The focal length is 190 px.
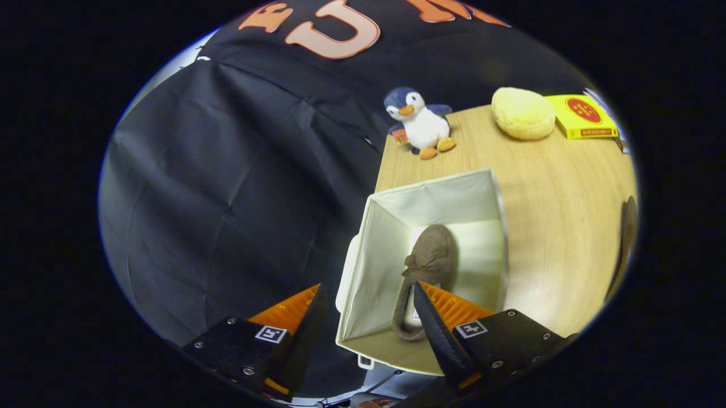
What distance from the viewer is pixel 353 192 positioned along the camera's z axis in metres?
0.906

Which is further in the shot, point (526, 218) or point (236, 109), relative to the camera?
point (236, 109)

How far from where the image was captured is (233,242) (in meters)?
0.516

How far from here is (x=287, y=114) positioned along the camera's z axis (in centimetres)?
65.1

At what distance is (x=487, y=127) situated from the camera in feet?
1.258

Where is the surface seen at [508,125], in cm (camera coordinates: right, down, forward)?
(30.2, -21.3, 27.5)

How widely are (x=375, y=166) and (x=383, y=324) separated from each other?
830mm

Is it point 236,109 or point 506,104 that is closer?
point 506,104

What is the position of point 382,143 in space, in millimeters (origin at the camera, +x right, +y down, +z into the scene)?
(65, -390, 879)

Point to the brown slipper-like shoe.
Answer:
(427,266)

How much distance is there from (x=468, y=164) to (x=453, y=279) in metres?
0.301

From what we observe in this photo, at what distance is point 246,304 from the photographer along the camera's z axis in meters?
0.496

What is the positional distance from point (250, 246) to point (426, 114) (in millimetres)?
725

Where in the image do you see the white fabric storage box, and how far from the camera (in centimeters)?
[397,226], 33.1 centimeters

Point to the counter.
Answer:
(558, 226)

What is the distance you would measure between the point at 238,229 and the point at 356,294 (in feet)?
1.769

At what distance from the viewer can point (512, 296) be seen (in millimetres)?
210

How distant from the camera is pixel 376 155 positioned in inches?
36.19

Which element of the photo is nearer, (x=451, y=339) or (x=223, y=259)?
(x=451, y=339)

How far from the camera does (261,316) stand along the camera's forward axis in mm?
82
